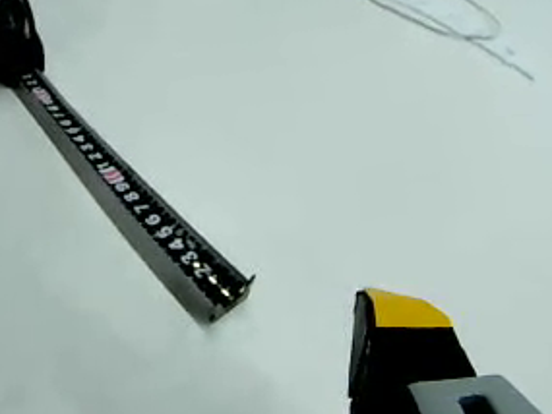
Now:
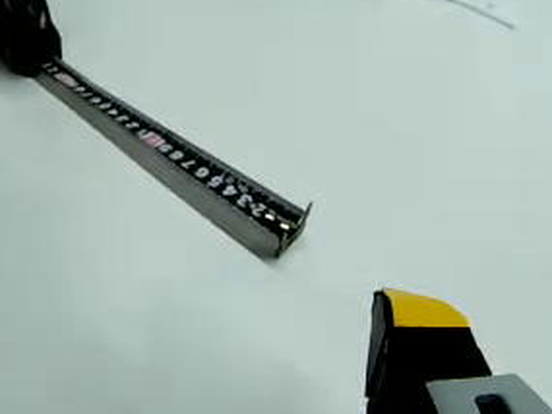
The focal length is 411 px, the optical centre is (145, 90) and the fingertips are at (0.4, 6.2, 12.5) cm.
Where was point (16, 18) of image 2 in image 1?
out of view
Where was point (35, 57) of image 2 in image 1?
[16, 67]
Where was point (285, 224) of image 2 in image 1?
[226, 290]
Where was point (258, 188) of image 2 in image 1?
[206, 247]
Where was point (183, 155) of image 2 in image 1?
[138, 197]
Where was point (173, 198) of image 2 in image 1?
[122, 242]
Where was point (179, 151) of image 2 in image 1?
[135, 192]
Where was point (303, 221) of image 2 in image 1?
[244, 290]
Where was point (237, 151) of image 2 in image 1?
[202, 196]
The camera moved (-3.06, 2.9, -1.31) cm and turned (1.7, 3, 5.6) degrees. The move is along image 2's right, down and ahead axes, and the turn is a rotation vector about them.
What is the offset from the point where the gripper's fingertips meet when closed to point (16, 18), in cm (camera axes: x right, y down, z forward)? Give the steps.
Match in image 1: out of view, so can't triangulate
Estimated depth ≈ 30.9 cm
Right of the camera ≈ -10.2 cm
Down from the camera ≈ -5.7 cm
Offset = (right, down, depth) - fingertips = (-10.2, -5.7, 30.9) - (0.4, 6.2, 12.5) = (-10.6, -11.9, 18.4) cm
Would the fingertips close on that exact spot? no
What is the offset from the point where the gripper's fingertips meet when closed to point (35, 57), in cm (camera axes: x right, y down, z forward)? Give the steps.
Match in image 1: (16, 67)
Lens distortion: small
Without the rotation = (16, 67) rotated by (-1.7, -3, -5.6) degrees = (-9, 93)
Disparity in x = -9 - 35 = -44 px
Pixels from centre = -9 - 145 = -154 px
Depth = (focal length * move right - pixels from centre * move ahead) / disparity = (411 * (-3.06) - (-154) * (-1.31)) / (-44) = (-1257.66 - 201.74) / (-44) = -1459.4 / (-44) = 33.2 cm
Right of the camera ≈ -9.1 cm
Down from the camera ≈ -2.8 cm
Offset = (right, down, depth) - fingertips = (-9.1, -2.8, 33.2) - (0.4, 6.2, 12.5) = (-9.5, -9.0, 20.7) cm
Would the fingertips close on that exact spot? no
